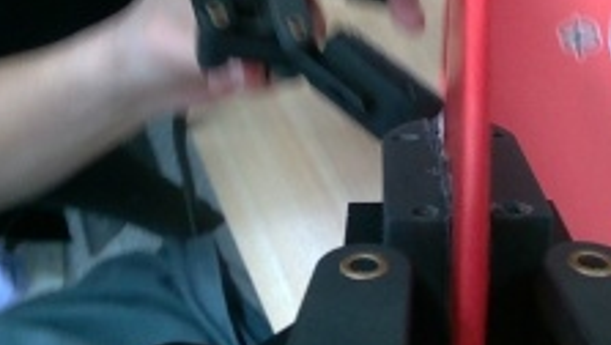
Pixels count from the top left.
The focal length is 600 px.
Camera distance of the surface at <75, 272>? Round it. roughly 177 cm
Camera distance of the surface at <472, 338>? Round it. roughly 7 cm
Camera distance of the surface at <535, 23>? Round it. roughly 19 cm
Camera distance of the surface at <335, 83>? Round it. roughly 17 cm
